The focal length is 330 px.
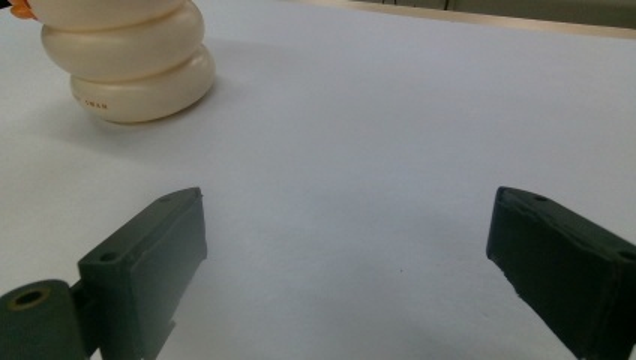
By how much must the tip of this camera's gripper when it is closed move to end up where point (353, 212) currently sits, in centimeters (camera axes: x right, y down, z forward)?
(1.0, 1.0, 5.5)

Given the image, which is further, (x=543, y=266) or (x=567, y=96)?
(x=567, y=96)

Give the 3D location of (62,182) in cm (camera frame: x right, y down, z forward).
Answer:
(-15.1, 0.2, 19.2)

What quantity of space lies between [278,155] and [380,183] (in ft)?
0.213

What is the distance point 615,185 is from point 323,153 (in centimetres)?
15.9

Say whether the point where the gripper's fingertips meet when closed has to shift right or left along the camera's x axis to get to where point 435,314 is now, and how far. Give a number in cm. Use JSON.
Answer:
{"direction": "right", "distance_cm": 3.8}

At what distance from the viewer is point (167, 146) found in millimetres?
213

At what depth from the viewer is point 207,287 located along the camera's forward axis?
14.0 cm

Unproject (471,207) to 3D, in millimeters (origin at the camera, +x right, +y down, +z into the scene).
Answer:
(79, 15, 166)

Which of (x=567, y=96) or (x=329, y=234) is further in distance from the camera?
(x=567, y=96)

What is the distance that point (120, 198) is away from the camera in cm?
18.0

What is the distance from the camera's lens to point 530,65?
27.1cm

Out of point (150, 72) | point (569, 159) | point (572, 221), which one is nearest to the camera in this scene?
point (572, 221)

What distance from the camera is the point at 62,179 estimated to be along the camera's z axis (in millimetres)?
194

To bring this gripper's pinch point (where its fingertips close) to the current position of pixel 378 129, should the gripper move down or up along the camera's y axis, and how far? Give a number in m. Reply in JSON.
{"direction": "up", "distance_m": 0.039}

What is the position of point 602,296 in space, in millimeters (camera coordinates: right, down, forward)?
(55, 23, 62)

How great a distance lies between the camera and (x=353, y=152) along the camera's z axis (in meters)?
0.201

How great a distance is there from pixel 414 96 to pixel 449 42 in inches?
4.31

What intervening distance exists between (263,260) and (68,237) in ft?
0.333

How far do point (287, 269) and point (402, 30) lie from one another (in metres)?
0.290

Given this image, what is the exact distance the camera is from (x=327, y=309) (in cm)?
13.1

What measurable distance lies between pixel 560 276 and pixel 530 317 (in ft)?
0.226

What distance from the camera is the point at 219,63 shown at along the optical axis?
298 mm

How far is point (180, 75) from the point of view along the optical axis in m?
0.222

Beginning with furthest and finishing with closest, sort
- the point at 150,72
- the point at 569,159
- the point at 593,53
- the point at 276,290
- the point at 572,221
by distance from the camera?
the point at 593,53, the point at 150,72, the point at 569,159, the point at 276,290, the point at 572,221

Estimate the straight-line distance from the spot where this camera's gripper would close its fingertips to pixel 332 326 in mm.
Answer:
52

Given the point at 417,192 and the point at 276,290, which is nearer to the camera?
the point at 276,290
